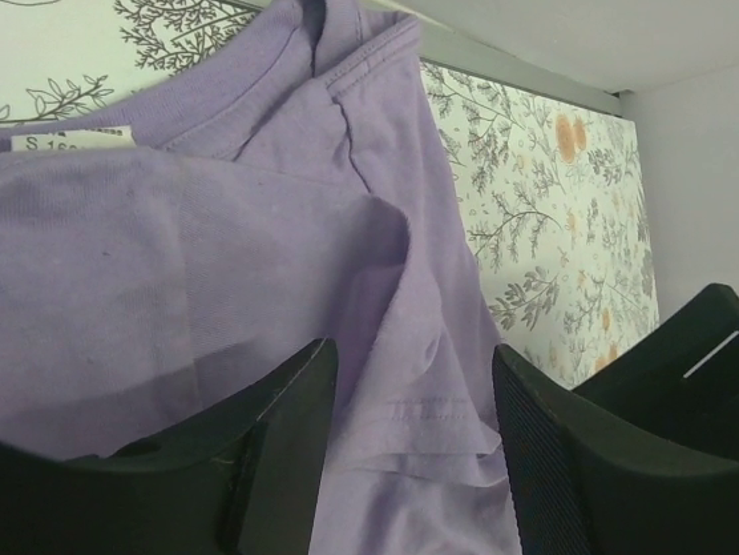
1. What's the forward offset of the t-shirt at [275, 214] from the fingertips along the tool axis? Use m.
Roughly 0.04 meters.
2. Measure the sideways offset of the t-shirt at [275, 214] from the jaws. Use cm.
Left 4 centimeters.
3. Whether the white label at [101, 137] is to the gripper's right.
No.
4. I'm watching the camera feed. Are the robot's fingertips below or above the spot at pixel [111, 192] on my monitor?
Below.
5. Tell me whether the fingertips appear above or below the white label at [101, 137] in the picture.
Below.
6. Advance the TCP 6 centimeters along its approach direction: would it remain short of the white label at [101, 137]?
No.
